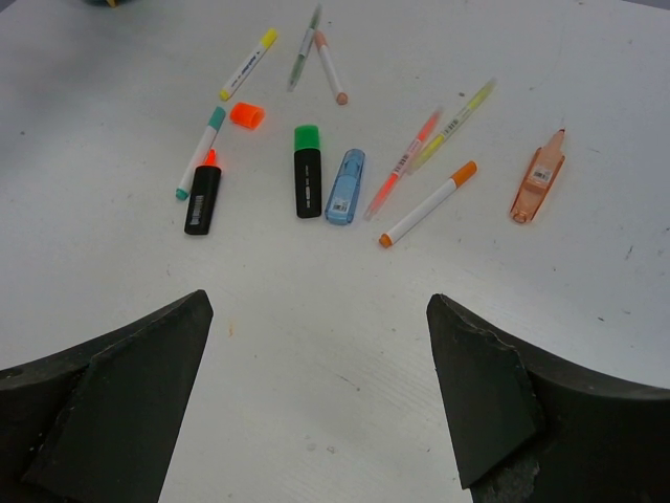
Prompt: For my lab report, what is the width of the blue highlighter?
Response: 2.5 centimetres

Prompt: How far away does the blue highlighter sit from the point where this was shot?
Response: 38.3 centimetres

